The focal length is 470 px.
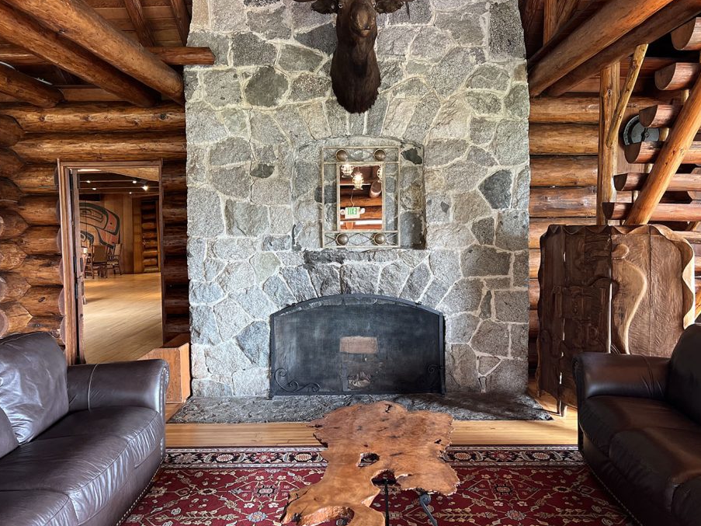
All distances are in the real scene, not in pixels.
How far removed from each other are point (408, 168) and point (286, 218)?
44.5 inches

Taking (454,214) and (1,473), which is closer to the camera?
(1,473)

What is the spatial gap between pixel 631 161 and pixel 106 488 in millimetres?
3467

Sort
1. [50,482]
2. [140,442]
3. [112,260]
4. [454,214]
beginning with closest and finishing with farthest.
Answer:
[50,482] → [140,442] → [454,214] → [112,260]

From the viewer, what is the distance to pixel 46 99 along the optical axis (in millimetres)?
4534

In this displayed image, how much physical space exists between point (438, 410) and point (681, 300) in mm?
1824

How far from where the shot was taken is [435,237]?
3.97 m

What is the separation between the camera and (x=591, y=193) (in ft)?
14.7

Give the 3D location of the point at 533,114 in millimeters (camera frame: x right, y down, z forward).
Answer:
(1723, -1393, 4419)

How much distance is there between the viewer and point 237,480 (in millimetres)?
2705

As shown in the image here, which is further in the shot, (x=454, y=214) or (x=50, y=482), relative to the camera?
(x=454, y=214)

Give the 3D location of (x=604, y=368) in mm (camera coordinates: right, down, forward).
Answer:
(1448, 602, 2670)

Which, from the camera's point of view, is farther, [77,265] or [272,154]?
[77,265]

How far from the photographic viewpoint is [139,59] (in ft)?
10.9

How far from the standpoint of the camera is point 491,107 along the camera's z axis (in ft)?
12.8

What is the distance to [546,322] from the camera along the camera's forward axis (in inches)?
154

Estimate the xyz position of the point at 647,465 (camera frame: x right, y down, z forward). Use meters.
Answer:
(1.27, 0.86, 1.99)

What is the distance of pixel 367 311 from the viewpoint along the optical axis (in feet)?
13.3

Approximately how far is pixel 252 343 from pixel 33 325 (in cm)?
250

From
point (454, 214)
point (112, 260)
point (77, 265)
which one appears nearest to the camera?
point (454, 214)

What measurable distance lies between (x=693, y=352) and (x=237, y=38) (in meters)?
3.91

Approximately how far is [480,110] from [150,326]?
594 cm

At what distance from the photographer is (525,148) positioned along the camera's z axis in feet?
12.8
